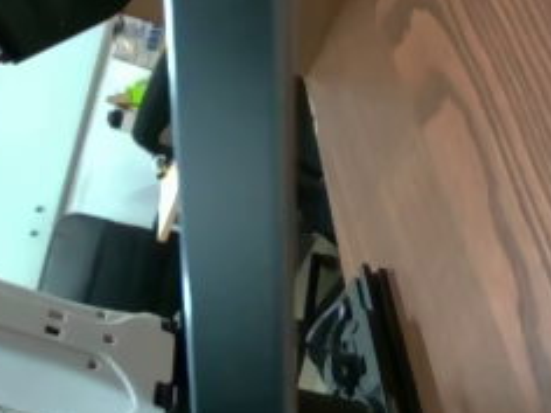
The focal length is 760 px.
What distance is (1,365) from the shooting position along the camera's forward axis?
0.367 metres

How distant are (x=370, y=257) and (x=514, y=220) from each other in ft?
0.599

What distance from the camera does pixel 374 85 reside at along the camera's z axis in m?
0.691

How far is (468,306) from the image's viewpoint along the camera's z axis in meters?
0.453

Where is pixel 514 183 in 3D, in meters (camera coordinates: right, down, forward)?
(0.135, -0.013, 0.444)

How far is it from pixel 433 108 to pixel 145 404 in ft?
1.020

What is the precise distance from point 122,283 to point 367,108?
6.612 feet

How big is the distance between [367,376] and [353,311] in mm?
63

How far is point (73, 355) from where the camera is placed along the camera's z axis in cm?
38.0

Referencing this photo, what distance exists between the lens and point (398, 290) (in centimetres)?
54.1

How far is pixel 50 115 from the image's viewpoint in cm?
335.6

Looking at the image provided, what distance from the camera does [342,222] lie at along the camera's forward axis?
67.5 centimetres

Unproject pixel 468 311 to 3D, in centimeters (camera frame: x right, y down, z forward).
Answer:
(11.2, 6.2, 45.2)

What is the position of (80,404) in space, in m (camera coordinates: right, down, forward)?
(-0.101, 0.103, 0.383)

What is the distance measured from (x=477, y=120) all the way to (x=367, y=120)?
0.192 m

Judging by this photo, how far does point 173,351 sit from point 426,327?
0.171m

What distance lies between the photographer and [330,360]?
54.9 cm

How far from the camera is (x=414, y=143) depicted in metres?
0.580
